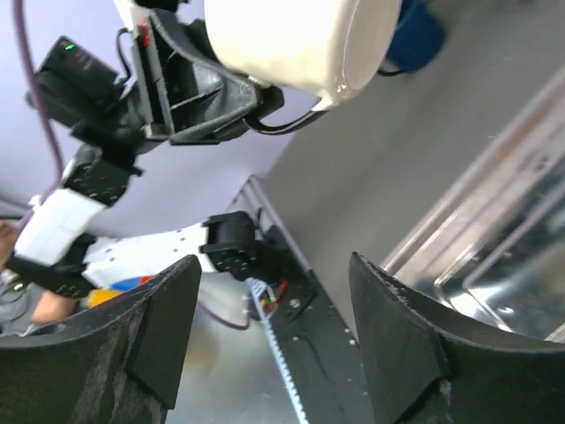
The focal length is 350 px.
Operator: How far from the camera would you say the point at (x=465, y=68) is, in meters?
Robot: I'd estimate 0.463 meters.
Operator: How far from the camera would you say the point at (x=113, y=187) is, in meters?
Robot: I'd estimate 0.381 meters.
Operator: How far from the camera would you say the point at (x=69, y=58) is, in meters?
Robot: I'd estimate 0.296 meters.
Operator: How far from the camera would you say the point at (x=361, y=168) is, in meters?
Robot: I'd estimate 0.549 meters.
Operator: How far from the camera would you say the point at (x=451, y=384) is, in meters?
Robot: I'd estimate 0.063 meters.
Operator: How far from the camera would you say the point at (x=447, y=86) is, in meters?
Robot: I'd estimate 0.475 meters.
